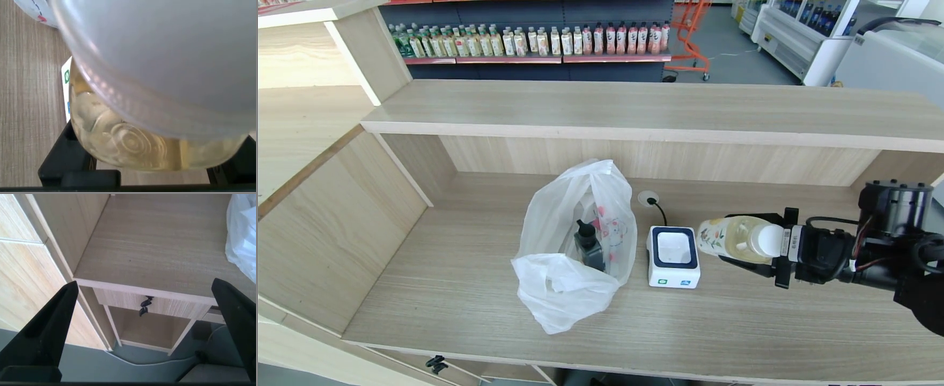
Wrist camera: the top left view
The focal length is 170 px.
What distance is point (0, 82) from the camera at?
A) 488 mm
B) 232 mm
B

point (13, 53) or point (11, 154) nearer to camera
A) point (13, 53)
B) point (11, 154)
B

Note to self: check how much farther point (60, 78) is from the camera than point (13, 85).
A) 59 mm
B) 40 mm
B

If you measured straight from point (13, 53) to point (14, 21) with a ruler, what would you get?
A) 40 mm
B) 57 mm
B

What depth does the camera see point (14, 21) at?
A) 133 mm
B) 33 mm
C) 66 mm
D) 268 mm
D

Please report the distance between the lens and point (34, 114).
A) 80 mm
B) 423 mm
C) 139 mm
D) 242 mm
D

how far between point (11, 154) and point (34, 114)
A) 55 mm
B) 96 mm
A

